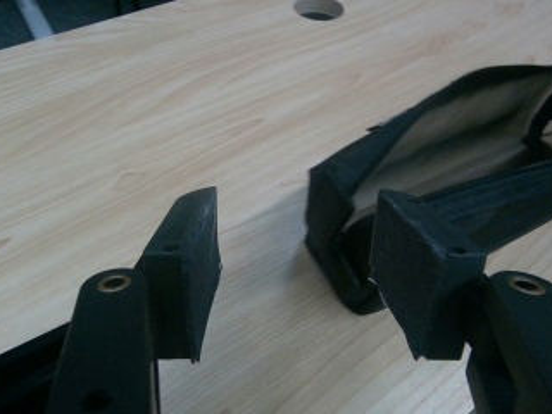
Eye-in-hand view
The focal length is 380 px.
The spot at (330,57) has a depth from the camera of 0.32 metres.
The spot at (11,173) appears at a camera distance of 0.23 metres.
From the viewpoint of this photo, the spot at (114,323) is 0.06 metres away.
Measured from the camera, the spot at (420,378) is 0.18 metres away.
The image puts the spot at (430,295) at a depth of 0.08 metres.
